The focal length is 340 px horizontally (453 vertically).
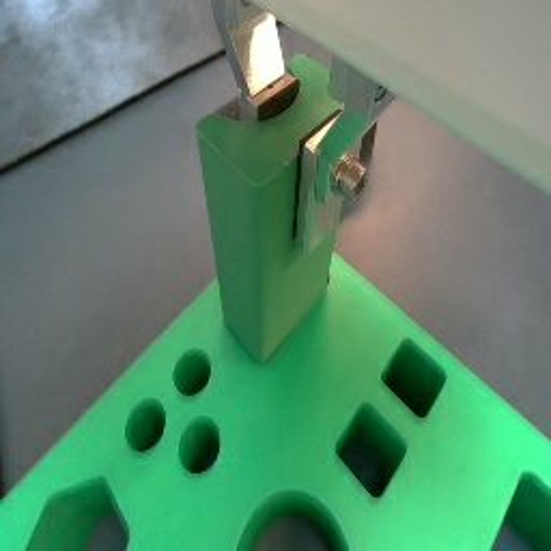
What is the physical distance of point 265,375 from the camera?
18.9cm

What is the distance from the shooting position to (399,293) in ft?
0.87

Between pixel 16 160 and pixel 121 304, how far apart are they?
22.0cm

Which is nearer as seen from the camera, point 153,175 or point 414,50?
point 414,50

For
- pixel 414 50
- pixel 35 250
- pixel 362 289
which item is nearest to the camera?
pixel 414 50

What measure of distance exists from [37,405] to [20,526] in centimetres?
9.6

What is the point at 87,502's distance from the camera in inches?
7.20

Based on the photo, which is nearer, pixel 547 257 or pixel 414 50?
pixel 414 50

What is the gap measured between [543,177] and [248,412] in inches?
5.95

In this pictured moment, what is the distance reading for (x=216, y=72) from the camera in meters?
0.43

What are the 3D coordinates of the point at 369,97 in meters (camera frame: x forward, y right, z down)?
(0.096, 0.029, -0.039)

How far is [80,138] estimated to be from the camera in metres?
0.39

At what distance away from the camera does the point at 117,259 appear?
0.30 meters

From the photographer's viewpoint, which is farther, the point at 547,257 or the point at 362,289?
the point at 547,257

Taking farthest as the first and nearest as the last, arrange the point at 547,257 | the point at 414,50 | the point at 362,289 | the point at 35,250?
1. the point at 35,250
2. the point at 547,257
3. the point at 362,289
4. the point at 414,50

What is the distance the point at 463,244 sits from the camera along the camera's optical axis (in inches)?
11.11

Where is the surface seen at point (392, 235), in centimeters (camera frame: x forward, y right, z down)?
(29.1, 10.7, -2.7)

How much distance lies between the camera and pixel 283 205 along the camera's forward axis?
0.13m

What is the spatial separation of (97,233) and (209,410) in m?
0.21

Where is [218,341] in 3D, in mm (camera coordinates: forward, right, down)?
(201, -30, 28)

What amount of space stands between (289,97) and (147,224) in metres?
0.22

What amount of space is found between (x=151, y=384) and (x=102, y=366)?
0.09 metres

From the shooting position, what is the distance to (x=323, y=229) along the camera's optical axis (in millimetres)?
154
